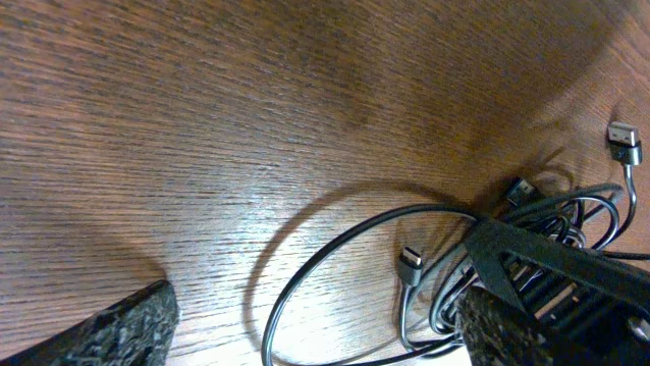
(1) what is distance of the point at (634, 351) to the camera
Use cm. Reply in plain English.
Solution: Judging by eye, the point at (634, 351) is 11.9 cm from the camera.
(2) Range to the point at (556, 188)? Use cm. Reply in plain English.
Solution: The point at (556, 188) lies at roughly 19.8 cm from the camera.
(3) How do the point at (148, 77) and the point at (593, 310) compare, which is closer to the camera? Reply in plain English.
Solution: Measured from the camera, the closer of the point at (148, 77) and the point at (593, 310) is the point at (148, 77).
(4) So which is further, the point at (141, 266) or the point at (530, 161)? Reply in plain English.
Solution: For the point at (141, 266) versus the point at (530, 161), the deeper object is the point at (530, 161).
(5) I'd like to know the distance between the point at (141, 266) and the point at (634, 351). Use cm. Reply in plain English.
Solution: As the crow flies, the point at (141, 266) to the point at (634, 351) is 17.0 cm.
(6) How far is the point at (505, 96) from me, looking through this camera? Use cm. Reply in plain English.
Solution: From where the picture was taken, the point at (505, 96) is about 13.1 cm away.
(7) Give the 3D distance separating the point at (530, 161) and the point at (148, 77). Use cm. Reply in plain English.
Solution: Measured point to point, the point at (530, 161) and the point at (148, 77) are 17.2 cm apart.
